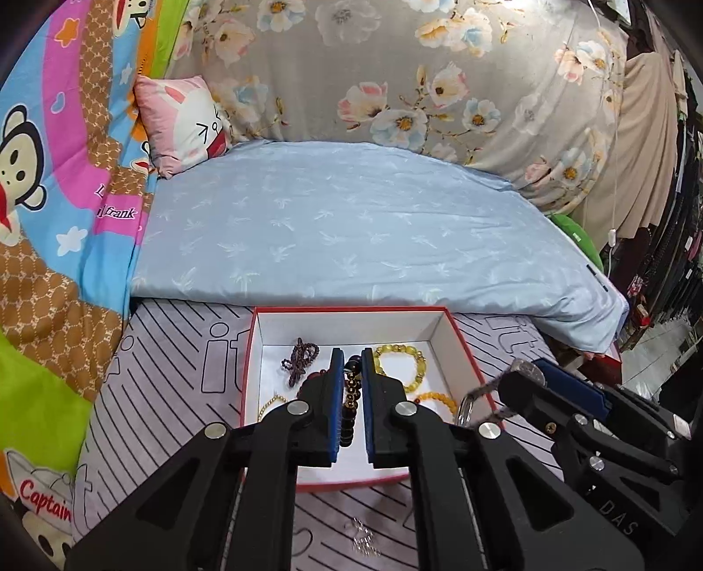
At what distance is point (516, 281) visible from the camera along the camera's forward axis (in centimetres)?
45.8

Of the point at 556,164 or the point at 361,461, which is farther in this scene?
the point at 556,164

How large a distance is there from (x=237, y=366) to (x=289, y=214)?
31.9cm

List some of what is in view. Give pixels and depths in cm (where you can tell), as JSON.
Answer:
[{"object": "red jewelry box", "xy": [465, 351], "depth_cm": 27.4}, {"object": "blue quilt", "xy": [352, 229], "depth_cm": 49.5}, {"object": "pink pillow", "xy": [185, 118], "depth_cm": 57.4}, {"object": "dark bead bracelet", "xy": [350, 402]}, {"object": "yellow bead bracelet", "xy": [402, 355]}, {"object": "small silver earring", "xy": [362, 537]}]

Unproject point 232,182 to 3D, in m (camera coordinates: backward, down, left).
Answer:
(-0.604, -0.263, 0.302)

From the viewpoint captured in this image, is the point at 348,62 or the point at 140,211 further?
the point at 348,62

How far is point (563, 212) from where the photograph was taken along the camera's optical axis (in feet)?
3.06

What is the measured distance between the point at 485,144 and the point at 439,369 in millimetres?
1038

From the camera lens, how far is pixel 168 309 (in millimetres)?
324

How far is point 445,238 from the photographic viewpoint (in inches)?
21.08

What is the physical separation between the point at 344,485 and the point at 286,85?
107.0 centimetres

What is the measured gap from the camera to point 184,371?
262 millimetres

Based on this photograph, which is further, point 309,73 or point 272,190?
point 309,73

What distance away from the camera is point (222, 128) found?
796 mm

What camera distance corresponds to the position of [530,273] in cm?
49.6

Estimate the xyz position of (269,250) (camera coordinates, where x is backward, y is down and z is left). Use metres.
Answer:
(-0.405, -0.054, 0.127)

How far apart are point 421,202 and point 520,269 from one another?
0.31 m

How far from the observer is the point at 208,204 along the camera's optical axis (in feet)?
1.64
